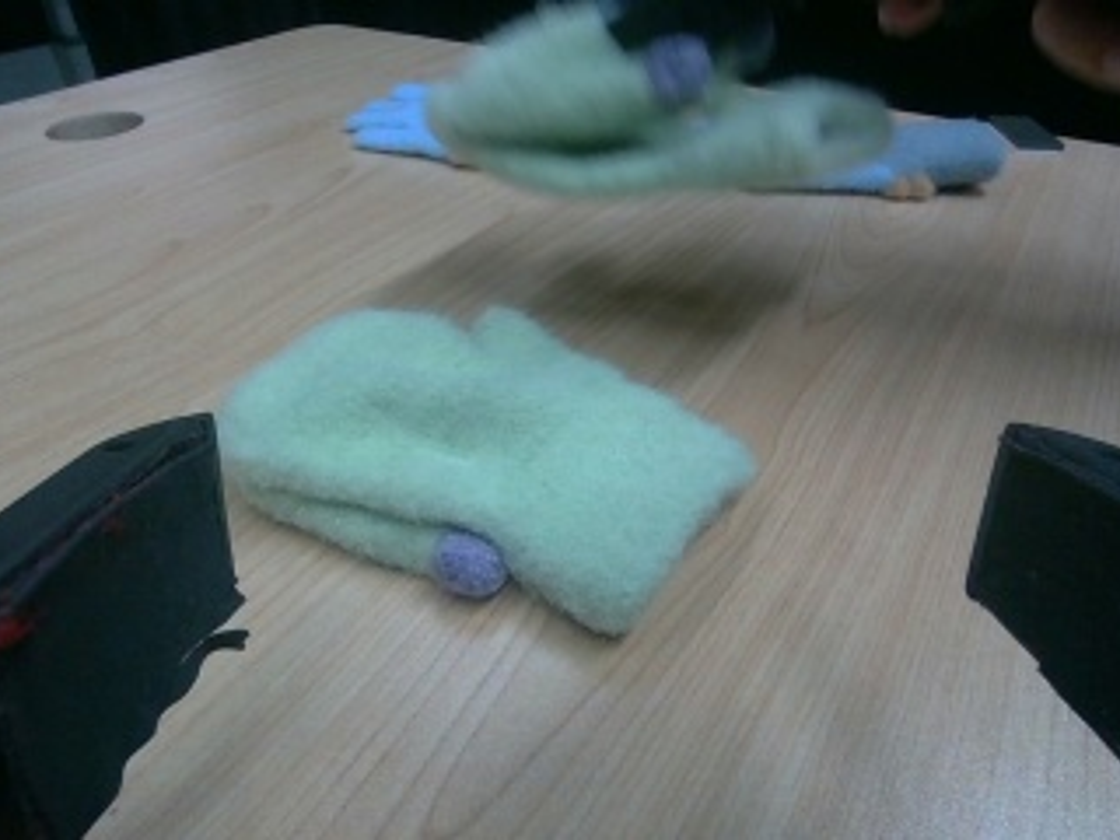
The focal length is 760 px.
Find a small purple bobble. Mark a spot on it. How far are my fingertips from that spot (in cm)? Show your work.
Where the fingertips would meet: pixel (597, 464), depth: about 11.2 cm
Small purple bobble: pixel (470, 558), depth: about 15.0 cm
Forward = object depth - fingertip depth = 15.0 - 11.2 = 3.8 cm
Right of the fingertips: about -2.1 cm
Down from the fingertips: about 2.1 cm
Total distance = sqrt(forward^2 + right^2 + down^2) = sqrt(3.8^2 + (-2.1)^2 + 2.1^2) = 4.8 cm
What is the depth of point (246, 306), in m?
0.253
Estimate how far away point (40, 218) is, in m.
0.313
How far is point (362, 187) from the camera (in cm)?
33.1
